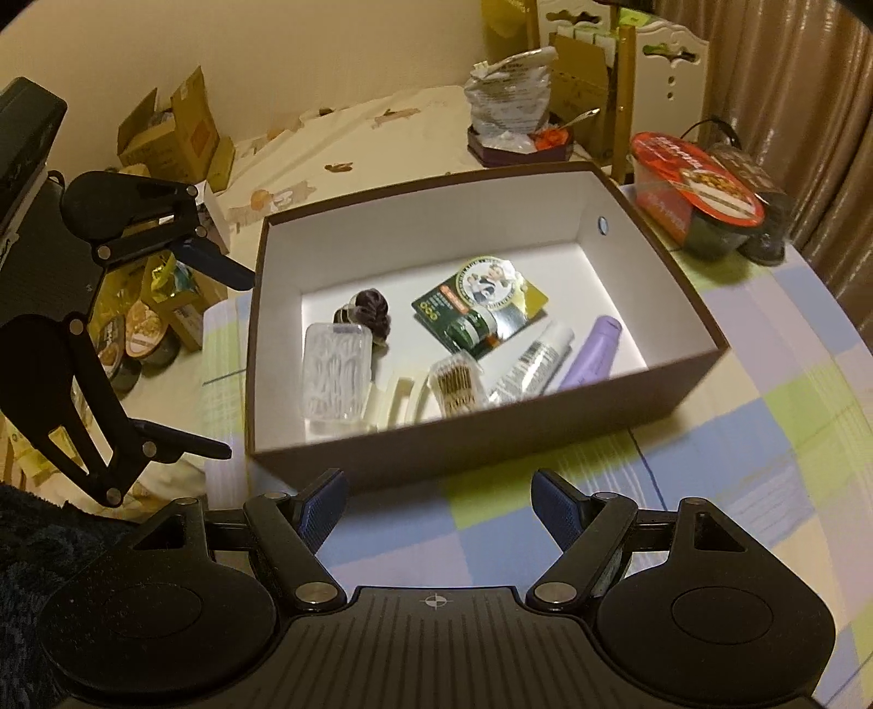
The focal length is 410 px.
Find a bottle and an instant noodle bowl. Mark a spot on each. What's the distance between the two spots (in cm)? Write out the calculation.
Bottle: pixel (540, 360), depth ≈ 33.4 cm
Instant noodle bowl: pixel (704, 208), depth ≈ 32.9 cm
Offset in the image plane ≈ 25.6 cm
Depth offset = 33.4 - 32.9 = 0.5 cm
Distance = sqrt(offset in the image plane^2 + depth offset^2) = sqrt(25.6^2 + 0.5^2) = 25.6 cm
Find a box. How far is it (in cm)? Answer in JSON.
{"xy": [559, 220], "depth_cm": 39.3}
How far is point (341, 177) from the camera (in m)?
1.001
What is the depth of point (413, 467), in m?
0.279
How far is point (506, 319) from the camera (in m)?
0.373
